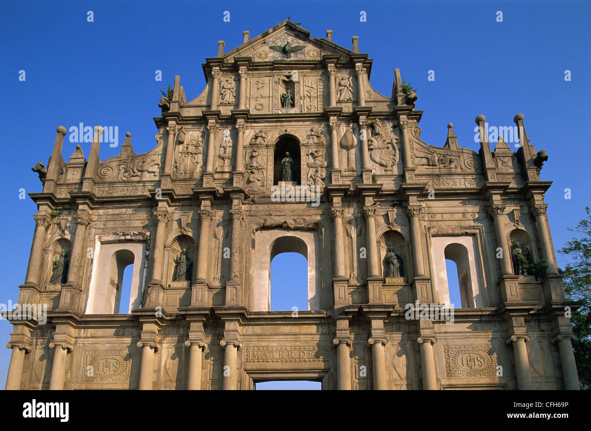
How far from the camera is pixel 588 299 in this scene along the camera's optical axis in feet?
69.2

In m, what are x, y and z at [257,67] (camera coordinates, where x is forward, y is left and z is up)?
(22.67, 1.50, 5.84)

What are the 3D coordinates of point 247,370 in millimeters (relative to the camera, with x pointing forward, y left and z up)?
(17156, 1418, -4619)

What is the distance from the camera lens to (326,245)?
19.0 meters

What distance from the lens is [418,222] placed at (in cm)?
1903

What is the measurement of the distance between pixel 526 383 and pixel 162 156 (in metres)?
14.2

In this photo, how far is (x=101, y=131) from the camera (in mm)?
21234

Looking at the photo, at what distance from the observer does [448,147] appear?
21.0 m

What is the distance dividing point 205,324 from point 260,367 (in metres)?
2.11

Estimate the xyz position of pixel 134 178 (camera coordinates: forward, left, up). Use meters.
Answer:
(20.70, 5.79, 1.33)

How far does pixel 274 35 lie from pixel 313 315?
39.6ft

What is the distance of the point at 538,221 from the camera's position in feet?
62.3

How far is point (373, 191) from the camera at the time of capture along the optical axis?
63.5 ft

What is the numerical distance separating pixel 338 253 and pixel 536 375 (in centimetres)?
688

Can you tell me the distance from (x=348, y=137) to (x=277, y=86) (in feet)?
12.2

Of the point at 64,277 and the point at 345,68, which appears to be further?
the point at 345,68

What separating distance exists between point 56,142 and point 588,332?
2073 centimetres

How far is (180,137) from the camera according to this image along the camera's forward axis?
69.9 ft

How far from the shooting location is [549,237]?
18.7 meters
